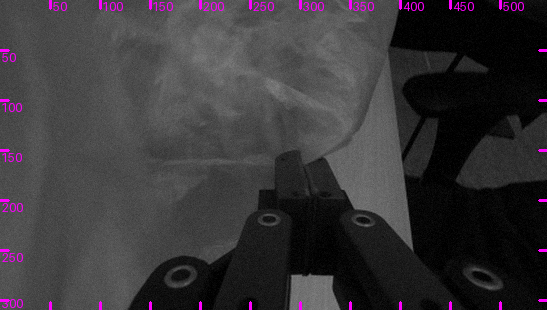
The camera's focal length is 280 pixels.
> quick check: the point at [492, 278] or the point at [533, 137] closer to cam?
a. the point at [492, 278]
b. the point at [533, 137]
a
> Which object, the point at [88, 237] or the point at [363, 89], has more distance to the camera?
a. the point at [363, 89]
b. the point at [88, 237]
b
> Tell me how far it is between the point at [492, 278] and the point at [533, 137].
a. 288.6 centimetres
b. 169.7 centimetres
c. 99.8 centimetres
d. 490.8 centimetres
b
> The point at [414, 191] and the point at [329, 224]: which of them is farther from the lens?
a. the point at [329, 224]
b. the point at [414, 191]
b
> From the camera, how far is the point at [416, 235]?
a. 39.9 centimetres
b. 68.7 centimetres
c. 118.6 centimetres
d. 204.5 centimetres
a
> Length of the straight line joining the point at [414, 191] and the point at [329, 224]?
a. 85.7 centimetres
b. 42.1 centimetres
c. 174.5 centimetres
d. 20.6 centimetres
b
